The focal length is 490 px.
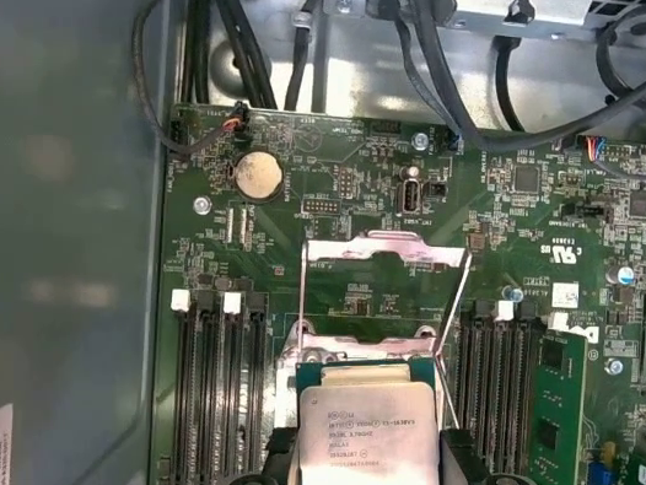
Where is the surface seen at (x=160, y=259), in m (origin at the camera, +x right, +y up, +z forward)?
(-0.071, -0.008, 0.215)

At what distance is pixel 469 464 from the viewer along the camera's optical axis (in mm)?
126

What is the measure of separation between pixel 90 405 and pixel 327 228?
114 millimetres

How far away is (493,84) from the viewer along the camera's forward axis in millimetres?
238

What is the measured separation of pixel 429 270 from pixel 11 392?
16.3 centimetres

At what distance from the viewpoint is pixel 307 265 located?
8.51 inches

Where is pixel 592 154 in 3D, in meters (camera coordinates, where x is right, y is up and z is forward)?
(0.118, 0.039, 0.208)

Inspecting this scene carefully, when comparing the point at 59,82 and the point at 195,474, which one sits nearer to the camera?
the point at 59,82

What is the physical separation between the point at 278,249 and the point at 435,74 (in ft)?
0.32

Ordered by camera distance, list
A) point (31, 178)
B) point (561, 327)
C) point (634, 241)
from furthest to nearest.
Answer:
1. point (634, 241)
2. point (561, 327)
3. point (31, 178)

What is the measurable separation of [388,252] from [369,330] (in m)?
0.04

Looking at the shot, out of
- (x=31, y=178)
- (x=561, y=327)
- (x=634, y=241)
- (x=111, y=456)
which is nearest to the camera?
(x=31, y=178)

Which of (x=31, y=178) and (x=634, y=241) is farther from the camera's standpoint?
(x=634, y=241)

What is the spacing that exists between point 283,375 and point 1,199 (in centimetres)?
13.9

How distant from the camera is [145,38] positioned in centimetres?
18.6

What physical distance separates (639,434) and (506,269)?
9.0cm

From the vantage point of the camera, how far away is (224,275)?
0.21m

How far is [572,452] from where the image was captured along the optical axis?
7.41 inches

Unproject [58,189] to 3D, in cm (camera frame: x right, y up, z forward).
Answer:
(-6.7, 1.3, 12.7)

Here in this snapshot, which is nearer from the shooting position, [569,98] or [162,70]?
[162,70]

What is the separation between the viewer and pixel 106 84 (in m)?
0.15

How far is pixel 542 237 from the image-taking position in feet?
0.73

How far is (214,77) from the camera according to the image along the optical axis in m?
0.23
